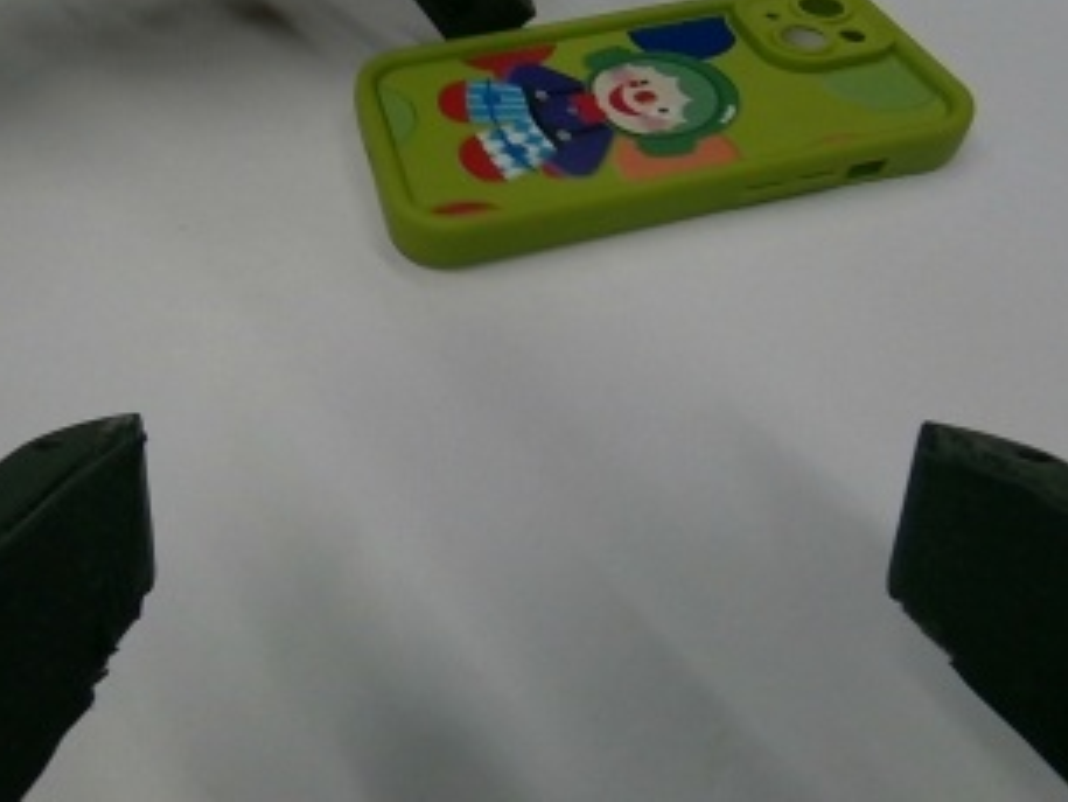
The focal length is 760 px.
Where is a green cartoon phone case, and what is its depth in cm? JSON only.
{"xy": [586, 127], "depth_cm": 19.1}
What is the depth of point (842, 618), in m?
0.13
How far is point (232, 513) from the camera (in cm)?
14.7
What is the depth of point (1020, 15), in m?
0.23
